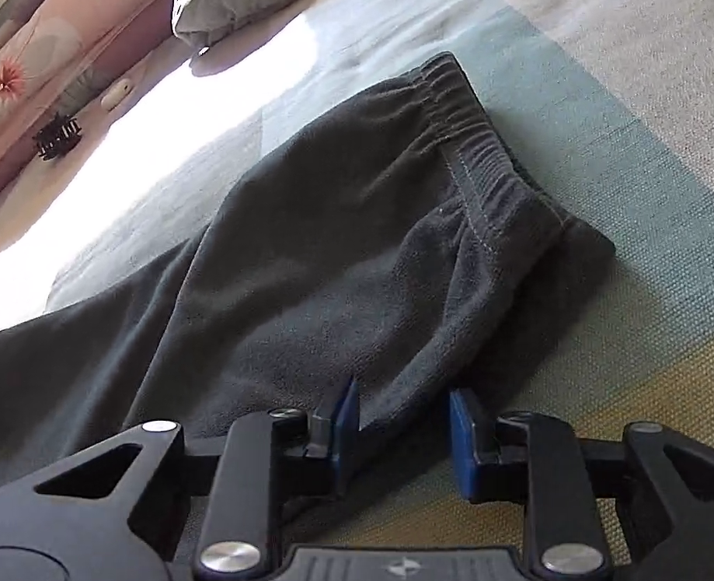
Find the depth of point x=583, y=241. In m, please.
about 0.155m
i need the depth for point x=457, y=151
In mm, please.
about 196mm
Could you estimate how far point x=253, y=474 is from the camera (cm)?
about 8.1cm
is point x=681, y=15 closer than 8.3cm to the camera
no
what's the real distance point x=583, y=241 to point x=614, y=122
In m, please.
about 0.066m
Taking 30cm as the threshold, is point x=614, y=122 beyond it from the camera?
no
